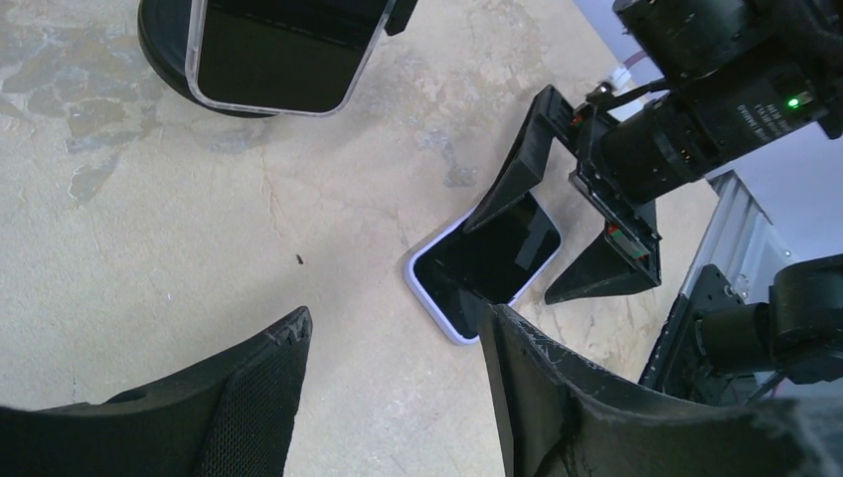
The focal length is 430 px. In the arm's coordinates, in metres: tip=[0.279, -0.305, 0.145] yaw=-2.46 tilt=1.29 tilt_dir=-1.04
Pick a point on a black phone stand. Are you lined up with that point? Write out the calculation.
Black phone stand: pixel (162, 40)
Where the gripper would land, going straight down: (313, 364)
Offset right in the picture ≈ -0.119 m
Offset up in the picture ≈ 0.177 m
Picture right, in the arm's axes = (cos(yaw), sin(yaw)) = (cos(-2.46), sin(-2.46)) = (-0.777, -0.630)
Picture up, in the arm's axes = (-sin(yaw), cos(yaw)) = (0.630, -0.777)
Move = offset right × picture right + offset up × picture up = -0.119 × (-0.777, -0.630) + 0.177 × (0.630, -0.777) = (0.204, -0.063) m
New position = tip + move = (0.279, -0.305) + (0.204, -0.063) = (0.483, -0.368) m
Distance to move = √(0.204² + (-0.063)²) = 0.214 m
Lined up (within 0.02 m)? 0.214 ≥ 0.02, so no
